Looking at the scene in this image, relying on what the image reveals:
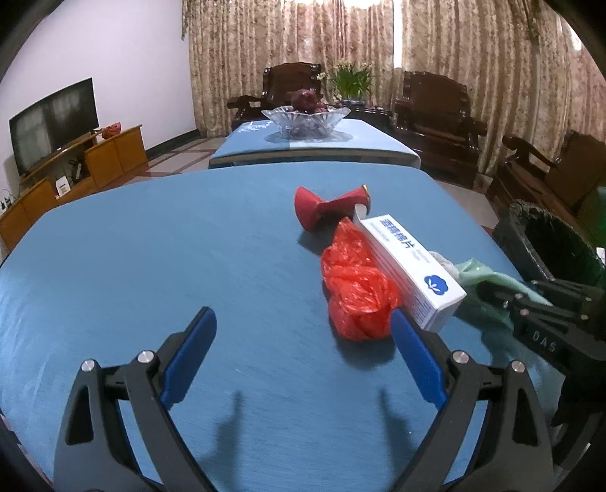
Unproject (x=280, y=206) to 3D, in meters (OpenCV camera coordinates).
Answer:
(-0.033, -0.059, 0.325)

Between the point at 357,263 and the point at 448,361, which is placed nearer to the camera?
the point at 448,361

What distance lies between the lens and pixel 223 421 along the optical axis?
0.383 feet

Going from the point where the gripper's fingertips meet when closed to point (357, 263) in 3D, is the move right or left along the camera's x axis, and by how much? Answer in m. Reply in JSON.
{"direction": "right", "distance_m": 0.039}

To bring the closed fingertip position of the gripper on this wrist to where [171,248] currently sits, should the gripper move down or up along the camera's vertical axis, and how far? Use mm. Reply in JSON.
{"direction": "up", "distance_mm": 34}

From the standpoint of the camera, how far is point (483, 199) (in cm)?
149.5

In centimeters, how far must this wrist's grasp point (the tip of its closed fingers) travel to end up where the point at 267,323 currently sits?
6.4

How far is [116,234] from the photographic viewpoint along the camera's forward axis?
11.47 inches

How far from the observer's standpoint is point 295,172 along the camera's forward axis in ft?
1.379

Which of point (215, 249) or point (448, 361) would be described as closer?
point (448, 361)

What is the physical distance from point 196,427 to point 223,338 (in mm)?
77

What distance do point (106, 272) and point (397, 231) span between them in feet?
1.126

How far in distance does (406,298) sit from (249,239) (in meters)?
0.186

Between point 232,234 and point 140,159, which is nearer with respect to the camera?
point 232,234

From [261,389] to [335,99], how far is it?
2.879 meters

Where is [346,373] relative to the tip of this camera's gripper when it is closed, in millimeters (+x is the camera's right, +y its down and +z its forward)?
(30, 54, 15)

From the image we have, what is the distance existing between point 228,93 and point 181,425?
3.737 meters

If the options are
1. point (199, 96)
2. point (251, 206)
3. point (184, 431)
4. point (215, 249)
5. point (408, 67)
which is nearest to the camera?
point (184, 431)

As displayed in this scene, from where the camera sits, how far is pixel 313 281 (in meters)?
0.216

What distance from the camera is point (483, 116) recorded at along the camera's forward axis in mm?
1719

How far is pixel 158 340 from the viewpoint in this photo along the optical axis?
0.162m

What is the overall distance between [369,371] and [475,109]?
2959 millimetres

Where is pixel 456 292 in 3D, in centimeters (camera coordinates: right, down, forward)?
(10.0, 2.9, 12.7)

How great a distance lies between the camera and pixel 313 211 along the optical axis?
23.0 centimetres

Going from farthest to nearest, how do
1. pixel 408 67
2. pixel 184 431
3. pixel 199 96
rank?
pixel 199 96 > pixel 408 67 > pixel 184 431

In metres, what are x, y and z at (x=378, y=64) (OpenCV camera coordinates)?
(0.833, -2.047, 1.895)

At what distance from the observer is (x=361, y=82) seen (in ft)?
5.620
